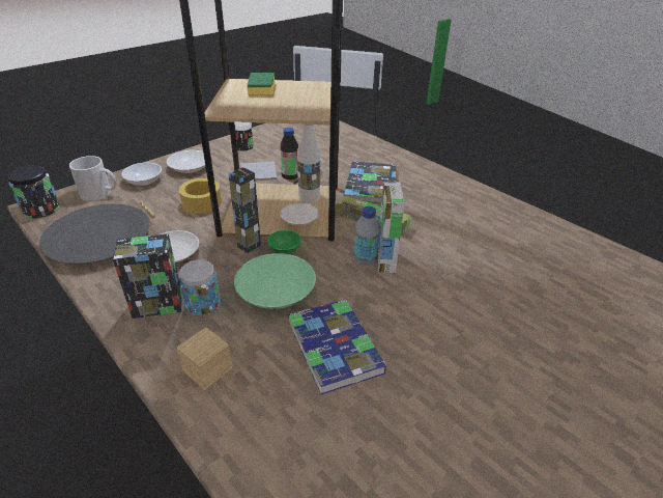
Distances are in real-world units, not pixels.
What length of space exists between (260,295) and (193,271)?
154mm

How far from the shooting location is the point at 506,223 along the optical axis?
4.108 ft

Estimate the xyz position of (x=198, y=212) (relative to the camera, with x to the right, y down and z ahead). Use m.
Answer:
(-0.349, -0.096, 1.258)

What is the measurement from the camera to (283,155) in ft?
4.497

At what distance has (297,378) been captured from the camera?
852 millimetres

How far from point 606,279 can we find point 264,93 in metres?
0.883

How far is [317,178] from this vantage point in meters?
1.268

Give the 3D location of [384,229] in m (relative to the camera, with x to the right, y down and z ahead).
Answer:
(0.113, -0.040, 1.014)

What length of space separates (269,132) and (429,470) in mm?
1260

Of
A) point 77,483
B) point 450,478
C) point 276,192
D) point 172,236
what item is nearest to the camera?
point 450,478

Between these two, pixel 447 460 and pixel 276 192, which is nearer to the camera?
pixel 447 460

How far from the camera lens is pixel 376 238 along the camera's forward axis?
1.067 m

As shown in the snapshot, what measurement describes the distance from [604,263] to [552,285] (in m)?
0.174

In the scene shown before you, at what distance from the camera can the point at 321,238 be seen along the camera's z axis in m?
1.181

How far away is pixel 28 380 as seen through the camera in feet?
5.744

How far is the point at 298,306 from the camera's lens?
995 mm

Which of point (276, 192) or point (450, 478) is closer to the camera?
point (450, 478)
